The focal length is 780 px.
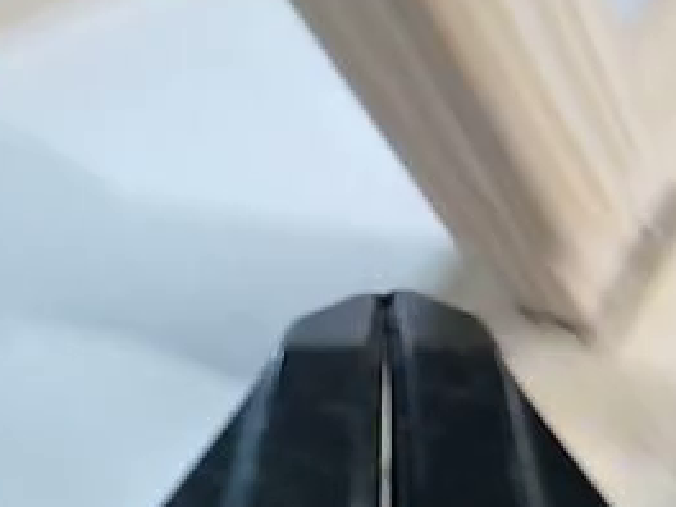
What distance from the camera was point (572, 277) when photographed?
0.108m

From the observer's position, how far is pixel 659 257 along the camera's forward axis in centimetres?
11.6

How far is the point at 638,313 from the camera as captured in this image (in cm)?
11.2

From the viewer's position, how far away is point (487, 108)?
9.5cm
